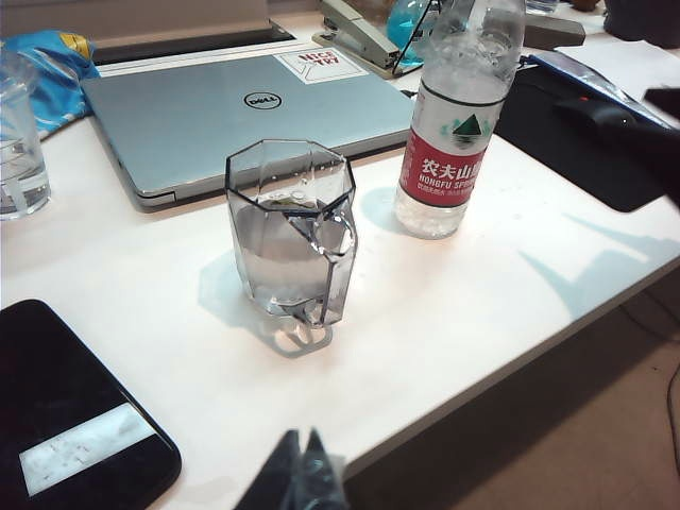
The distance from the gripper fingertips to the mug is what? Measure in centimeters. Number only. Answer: 18.9
